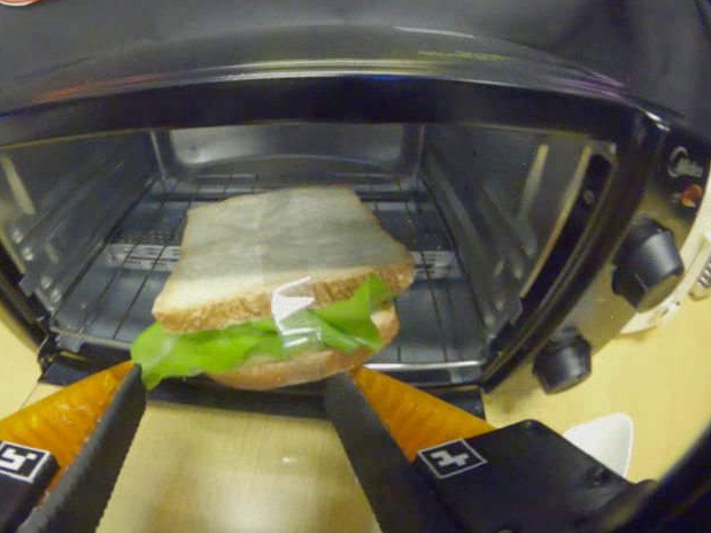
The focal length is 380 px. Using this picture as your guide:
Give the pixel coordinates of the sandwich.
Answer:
(273, 287)

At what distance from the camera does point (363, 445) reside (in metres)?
0.101

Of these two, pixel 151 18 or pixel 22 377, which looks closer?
pixel 22 377

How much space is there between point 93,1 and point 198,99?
0.530 meters

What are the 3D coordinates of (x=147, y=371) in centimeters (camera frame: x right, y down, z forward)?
(-7.6, 4.9, 12.1)

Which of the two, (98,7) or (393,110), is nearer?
(393,110)

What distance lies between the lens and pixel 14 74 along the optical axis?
0.962ft

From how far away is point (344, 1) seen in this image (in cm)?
40.3

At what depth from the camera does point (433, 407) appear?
0.370 feet

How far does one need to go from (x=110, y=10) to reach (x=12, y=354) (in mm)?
522

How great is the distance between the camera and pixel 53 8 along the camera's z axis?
269mm

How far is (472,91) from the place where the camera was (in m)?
0.082

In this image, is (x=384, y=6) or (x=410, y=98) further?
(x=384, y=6)

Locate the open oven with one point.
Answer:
(284, 176)

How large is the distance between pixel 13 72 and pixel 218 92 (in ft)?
1.869

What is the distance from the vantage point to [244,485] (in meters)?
0.176

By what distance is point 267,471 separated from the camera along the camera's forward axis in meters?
0.186

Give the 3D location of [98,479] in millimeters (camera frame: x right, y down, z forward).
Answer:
(-58, 68, 64)

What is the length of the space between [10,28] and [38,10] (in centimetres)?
5.8
